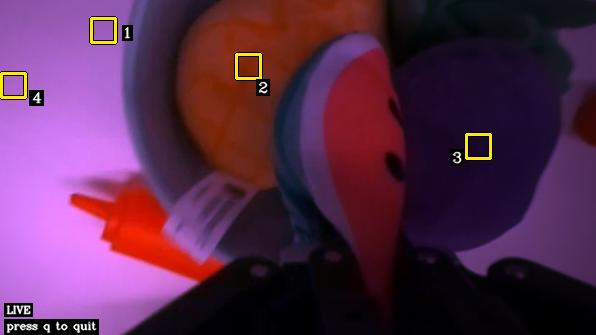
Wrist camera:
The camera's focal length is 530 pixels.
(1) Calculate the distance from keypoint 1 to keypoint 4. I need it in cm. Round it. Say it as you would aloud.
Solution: five centimetres
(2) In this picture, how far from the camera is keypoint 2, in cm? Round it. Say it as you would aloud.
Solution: nineteen centimetres
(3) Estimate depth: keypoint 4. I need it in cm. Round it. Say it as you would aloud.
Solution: twenty-five centimetres
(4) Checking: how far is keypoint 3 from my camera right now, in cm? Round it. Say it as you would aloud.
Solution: seventeen centimetres
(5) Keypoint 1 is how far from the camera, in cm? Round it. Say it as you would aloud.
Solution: twenty-five centimetres
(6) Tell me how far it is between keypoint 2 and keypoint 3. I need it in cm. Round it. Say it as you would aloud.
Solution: eight centimetres
